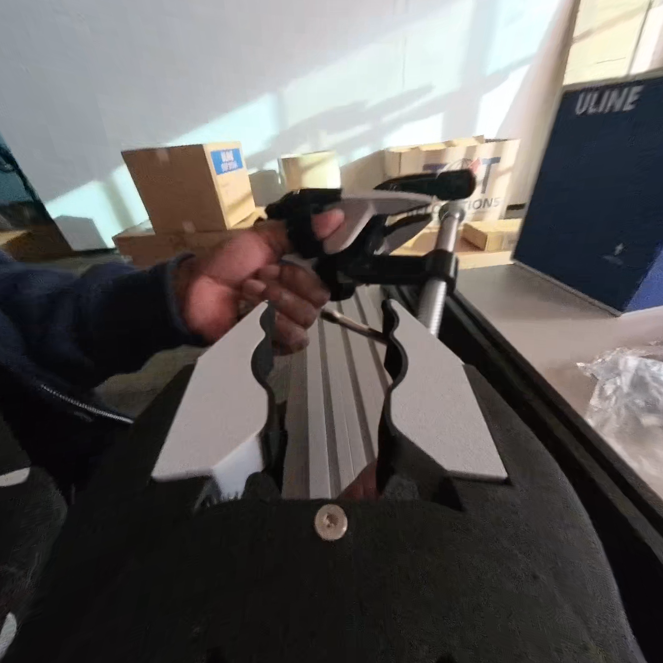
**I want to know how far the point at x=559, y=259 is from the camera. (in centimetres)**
Looks like 45.7 cm.

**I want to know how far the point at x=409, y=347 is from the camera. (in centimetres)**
Looks like 10.2 cm.

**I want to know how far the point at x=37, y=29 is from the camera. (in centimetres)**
Looks like 224.0 cm.

